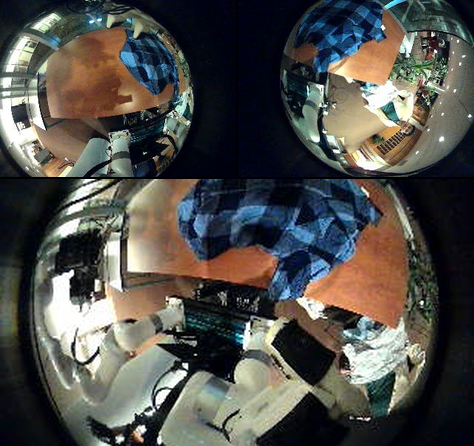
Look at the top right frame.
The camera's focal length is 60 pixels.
[request] Camera distance of the palm at [416, 67] (centimetres)?
[reply] 42.7 cm
[request] Checking: how far is the palm at [416, 67] from pixel [368, 40] (centimetres)?
[reply] 43.9 cm
[request] camera to pixel [351, 116] distance pls
I need it in centimetres.
[reply] 126.9 cm
[request] Which is further into the scene, pixel [333, 97] or pixel [341, 57]?
[reply] pixel [333, 97]
